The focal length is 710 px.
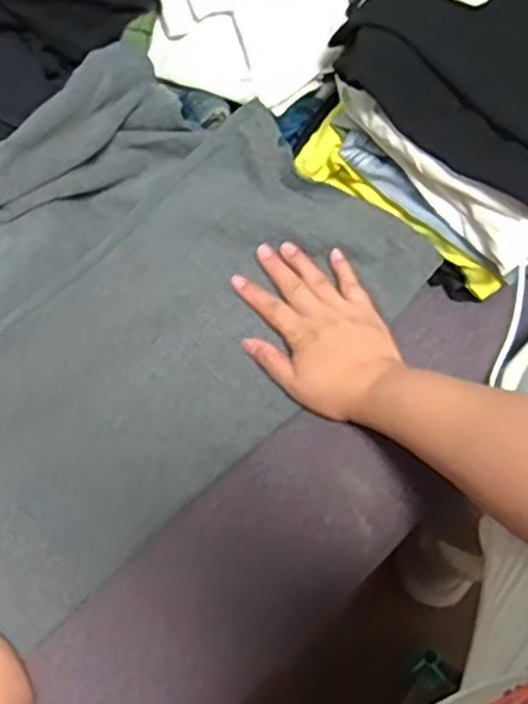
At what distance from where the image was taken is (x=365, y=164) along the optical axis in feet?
2.111

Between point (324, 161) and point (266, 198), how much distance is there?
0.060m

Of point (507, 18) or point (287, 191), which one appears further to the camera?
point (287, 191)

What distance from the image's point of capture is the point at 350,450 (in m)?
0.612

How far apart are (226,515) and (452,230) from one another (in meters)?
0.305

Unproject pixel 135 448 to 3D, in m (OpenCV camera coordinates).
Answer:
(-0.107, 0.081, 0.571)

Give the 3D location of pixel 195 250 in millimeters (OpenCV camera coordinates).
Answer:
(-66, -90, 658)

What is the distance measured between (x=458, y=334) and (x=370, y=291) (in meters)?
0.084

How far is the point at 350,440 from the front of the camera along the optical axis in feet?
2.018

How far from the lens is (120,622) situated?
1.672 ft

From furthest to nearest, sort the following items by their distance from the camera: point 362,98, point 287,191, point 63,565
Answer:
point 287,191 → point 362,98 → point 63,565

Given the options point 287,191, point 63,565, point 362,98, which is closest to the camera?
point 63,565

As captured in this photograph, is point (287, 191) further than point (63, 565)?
Yes

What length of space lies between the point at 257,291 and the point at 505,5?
0.937 feet

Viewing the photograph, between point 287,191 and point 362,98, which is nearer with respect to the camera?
point 362,98

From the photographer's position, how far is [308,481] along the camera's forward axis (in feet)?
1.926

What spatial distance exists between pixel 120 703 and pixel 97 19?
585mm

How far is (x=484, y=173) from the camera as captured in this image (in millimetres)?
568

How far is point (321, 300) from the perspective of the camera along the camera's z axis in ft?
2.094

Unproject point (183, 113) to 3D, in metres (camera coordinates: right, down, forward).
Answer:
(-0.081, -0.224, 0.695)

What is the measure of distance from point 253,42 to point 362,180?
16.8 cm

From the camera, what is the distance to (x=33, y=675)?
1.592 ft

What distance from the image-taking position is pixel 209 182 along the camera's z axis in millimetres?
670
